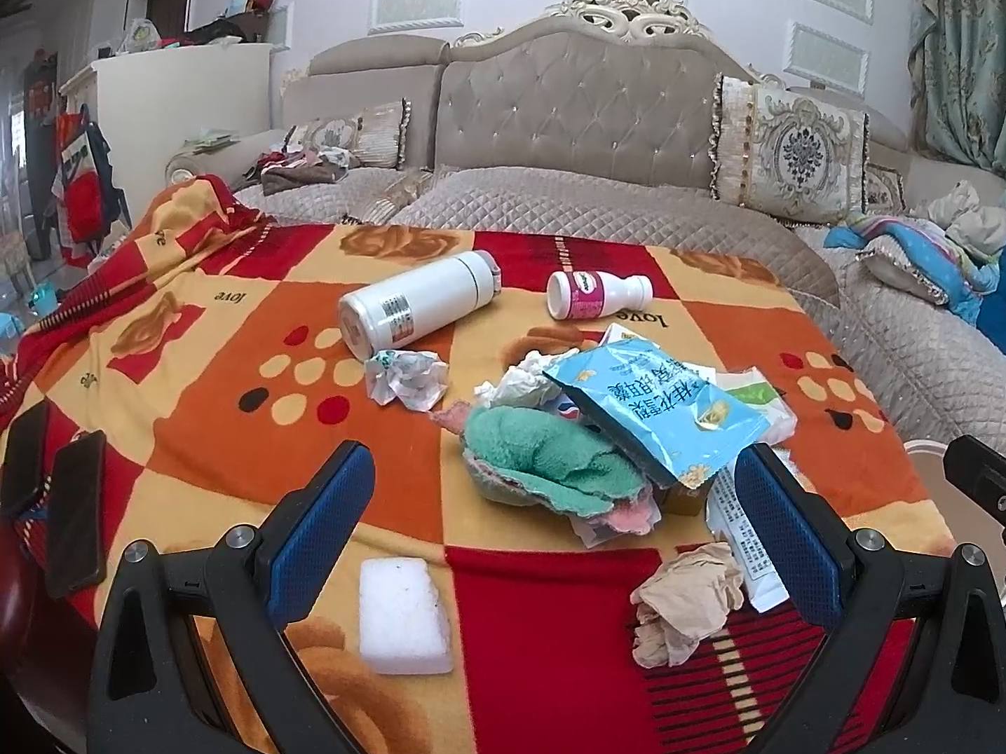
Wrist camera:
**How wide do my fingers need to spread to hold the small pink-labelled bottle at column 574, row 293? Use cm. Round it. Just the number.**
5

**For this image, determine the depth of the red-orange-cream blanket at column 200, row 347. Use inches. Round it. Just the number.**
14

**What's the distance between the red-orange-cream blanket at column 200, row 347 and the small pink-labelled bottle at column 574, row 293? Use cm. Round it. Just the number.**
41

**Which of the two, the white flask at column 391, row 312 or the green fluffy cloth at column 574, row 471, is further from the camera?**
white flask

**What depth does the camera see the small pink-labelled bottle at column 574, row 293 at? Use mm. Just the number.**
427

